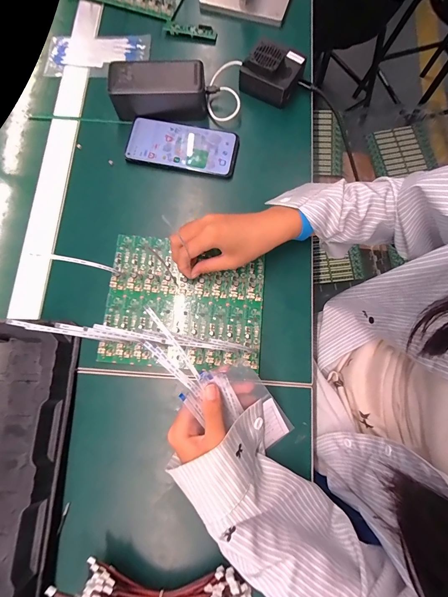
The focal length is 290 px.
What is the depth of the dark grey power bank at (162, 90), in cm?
42.2
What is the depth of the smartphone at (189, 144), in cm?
42.5
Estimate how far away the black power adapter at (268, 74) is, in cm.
42.9
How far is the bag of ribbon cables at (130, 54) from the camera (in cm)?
46.7
